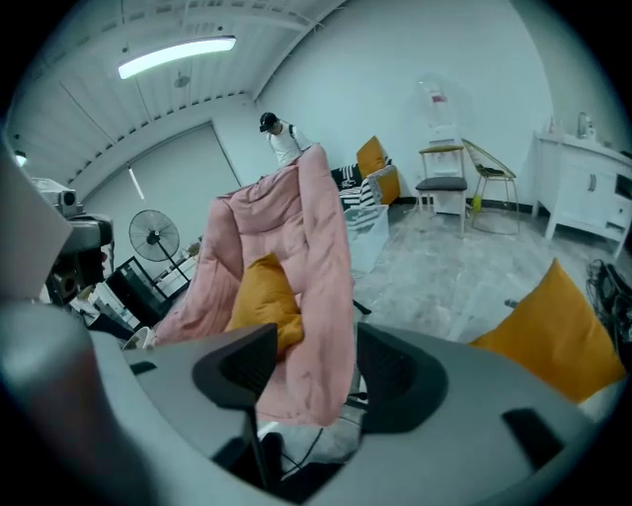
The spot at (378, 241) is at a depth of 113.2 centimetres.
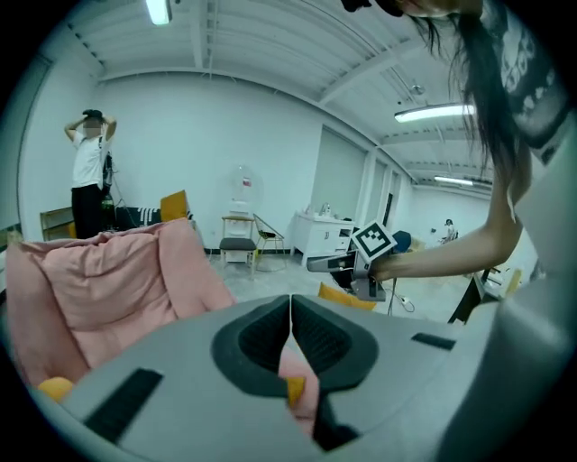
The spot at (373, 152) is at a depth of 271.6 centimetres.
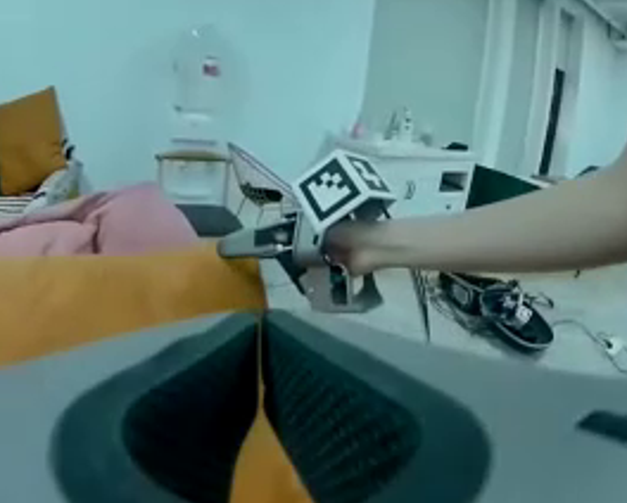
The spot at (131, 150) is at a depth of 176.4 centimetres.
